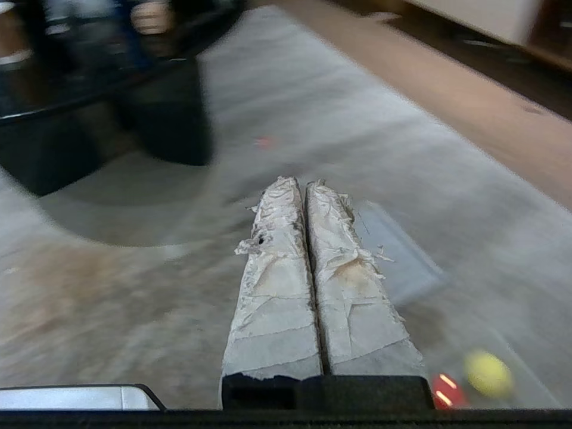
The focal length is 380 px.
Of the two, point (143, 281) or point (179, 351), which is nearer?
point (179, 351)

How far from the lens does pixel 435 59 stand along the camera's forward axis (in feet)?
4.813

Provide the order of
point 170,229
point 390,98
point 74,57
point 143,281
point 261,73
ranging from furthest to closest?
1. point 261,73
2. point 390,98
3. point 170,229
4. point 143,281
5. point 74,57

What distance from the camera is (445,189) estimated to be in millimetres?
1009

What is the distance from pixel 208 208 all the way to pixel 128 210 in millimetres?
232

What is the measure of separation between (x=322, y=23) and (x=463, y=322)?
1487 millimetres

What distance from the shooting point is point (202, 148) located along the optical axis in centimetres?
110.8

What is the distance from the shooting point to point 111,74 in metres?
0.696

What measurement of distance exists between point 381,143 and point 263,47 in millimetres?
804

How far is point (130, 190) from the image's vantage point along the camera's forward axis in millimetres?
1113

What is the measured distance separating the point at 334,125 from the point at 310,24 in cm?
79.7

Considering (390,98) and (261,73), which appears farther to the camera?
(261,73)

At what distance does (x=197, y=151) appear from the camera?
44.12 inches

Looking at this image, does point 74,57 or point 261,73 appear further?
point 261,73

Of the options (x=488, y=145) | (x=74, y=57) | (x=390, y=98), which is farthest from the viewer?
(x=390, y=98)

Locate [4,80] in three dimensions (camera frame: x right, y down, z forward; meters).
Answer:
(-0.553, -0.263, 0.723)

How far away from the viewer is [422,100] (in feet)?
4.241

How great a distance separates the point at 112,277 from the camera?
0.912 m

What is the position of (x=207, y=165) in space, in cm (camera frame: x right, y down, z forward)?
(-24.2, -14.7, 116.0)

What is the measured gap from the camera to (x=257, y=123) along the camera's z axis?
128.2 centimetres

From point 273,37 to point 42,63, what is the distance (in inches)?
44.97

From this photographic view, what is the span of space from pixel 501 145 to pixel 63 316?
4.022ft

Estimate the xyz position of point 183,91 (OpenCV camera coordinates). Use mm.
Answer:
(-257, -307, 948)
